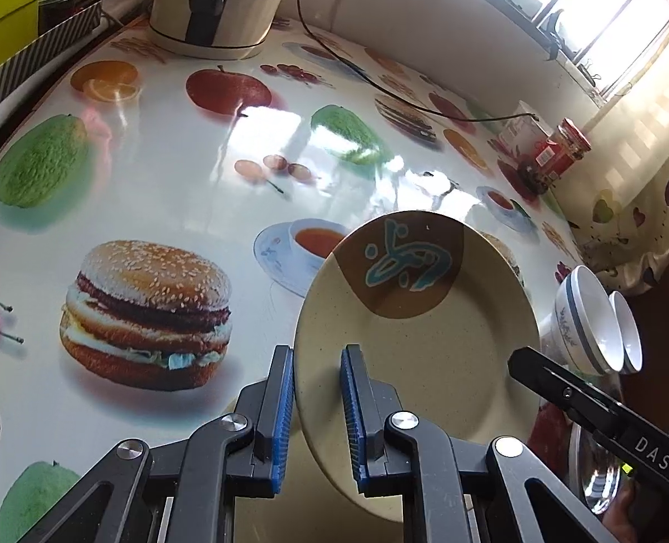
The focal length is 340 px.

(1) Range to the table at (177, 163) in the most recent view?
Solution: Approx. 8.3 inches.
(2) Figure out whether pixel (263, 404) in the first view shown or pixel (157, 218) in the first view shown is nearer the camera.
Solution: Pixel (263, 404) in the first view shown.
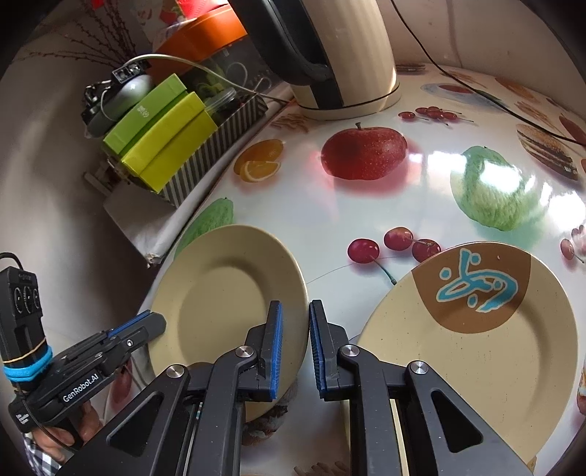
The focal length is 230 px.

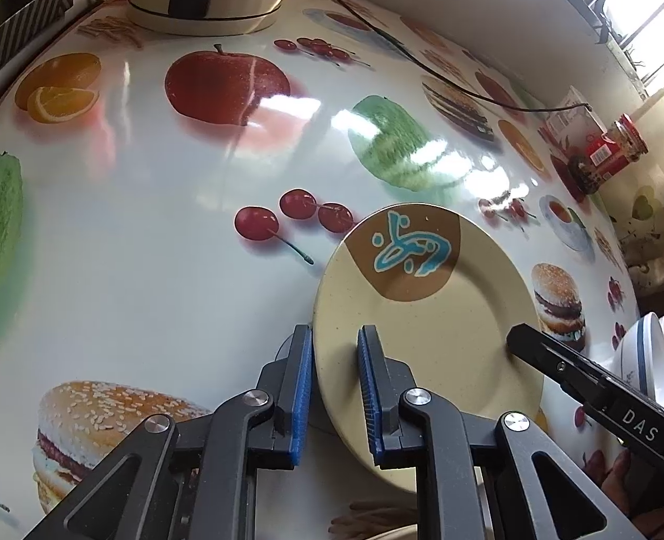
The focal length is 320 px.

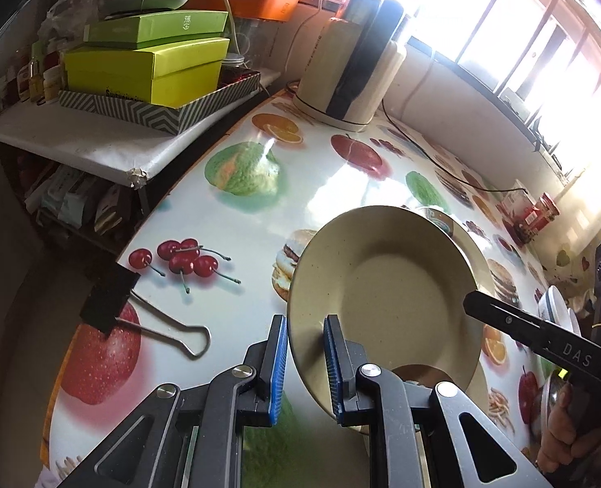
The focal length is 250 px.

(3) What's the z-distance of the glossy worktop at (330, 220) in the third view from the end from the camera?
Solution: Approx. 6.5 inches.
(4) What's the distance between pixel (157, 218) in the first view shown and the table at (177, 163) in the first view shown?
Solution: Approx. 1.9 inches.
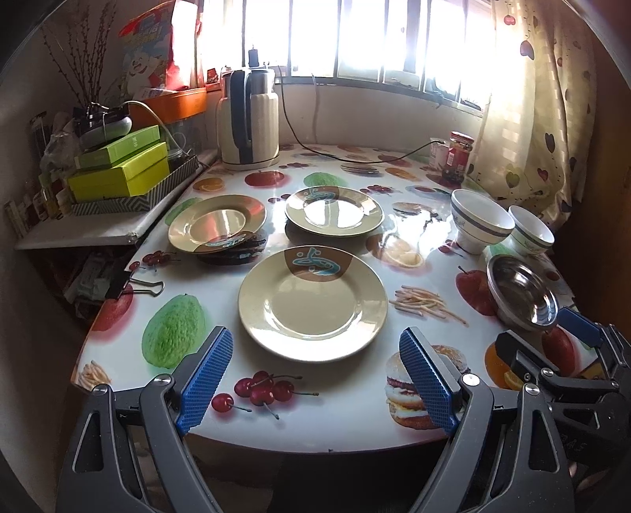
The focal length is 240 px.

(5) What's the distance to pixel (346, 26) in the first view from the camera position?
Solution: Approx. 18.5 inches.
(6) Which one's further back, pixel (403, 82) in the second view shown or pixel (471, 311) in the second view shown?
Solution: Pixel (403, 82) in the second view shown.
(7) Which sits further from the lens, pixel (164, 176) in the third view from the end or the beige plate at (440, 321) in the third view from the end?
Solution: The beige plate at (440, 321) in the third view from the end.
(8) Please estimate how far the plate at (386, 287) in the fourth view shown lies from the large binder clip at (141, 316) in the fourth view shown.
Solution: Approx. 6.3 inches.
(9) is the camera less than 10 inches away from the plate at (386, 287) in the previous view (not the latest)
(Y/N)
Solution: Y.
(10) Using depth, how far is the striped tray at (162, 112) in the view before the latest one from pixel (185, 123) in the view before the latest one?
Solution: Approx. 1.3 inches.
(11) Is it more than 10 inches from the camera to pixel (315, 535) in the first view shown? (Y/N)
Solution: N.
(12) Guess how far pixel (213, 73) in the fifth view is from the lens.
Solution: Approx. 21.8 inches.
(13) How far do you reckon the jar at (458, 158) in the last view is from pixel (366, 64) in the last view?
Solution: Approx. 15.8 inches.
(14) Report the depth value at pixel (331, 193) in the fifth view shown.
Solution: Approx. 15.7 inches.
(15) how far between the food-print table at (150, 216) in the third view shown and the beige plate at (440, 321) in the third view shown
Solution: Approx. 5.8 inches.
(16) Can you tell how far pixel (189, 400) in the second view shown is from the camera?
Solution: Approx. 2.4 inches.
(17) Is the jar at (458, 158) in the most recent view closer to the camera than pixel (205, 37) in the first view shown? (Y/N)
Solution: N.
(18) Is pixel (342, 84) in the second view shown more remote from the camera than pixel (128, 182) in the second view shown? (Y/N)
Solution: N.
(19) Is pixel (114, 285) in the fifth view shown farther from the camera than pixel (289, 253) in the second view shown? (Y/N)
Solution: Y.
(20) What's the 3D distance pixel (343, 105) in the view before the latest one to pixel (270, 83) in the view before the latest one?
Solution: Approx. 9.0 inches.
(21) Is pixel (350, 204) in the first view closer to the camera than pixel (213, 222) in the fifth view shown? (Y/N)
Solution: Y.
